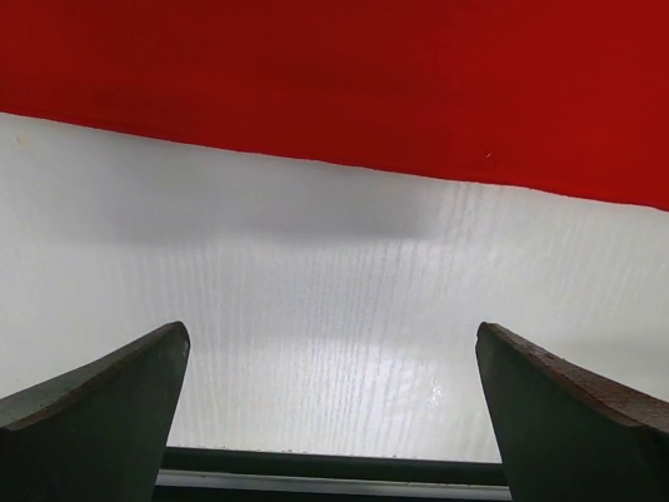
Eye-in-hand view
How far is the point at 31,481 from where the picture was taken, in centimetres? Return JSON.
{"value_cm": 7.2}
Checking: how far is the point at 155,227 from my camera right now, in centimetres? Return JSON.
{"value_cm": 17.8}
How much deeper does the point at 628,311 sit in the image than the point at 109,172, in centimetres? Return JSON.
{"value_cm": 2.6}
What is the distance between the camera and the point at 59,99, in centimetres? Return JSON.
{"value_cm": 15.6}
